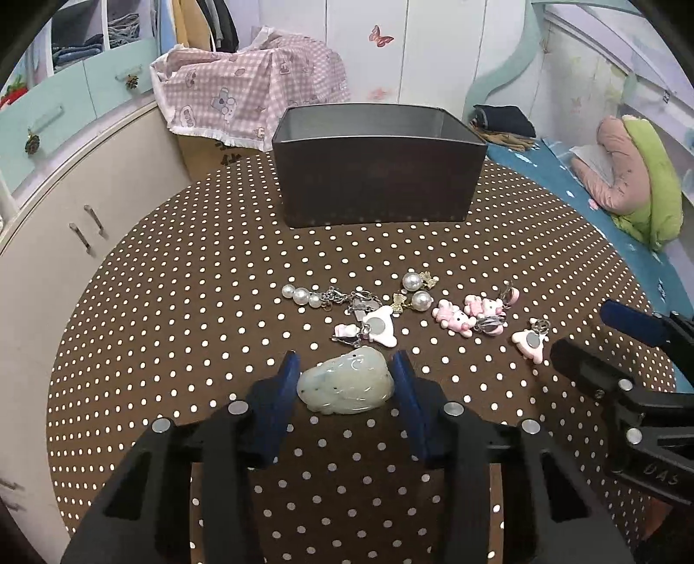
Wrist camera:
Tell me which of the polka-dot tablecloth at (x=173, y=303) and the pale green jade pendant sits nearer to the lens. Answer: The pale green jade pendant.
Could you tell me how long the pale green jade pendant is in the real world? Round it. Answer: 4 centimeters.
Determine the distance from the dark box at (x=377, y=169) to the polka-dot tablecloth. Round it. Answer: 16 centimeters.
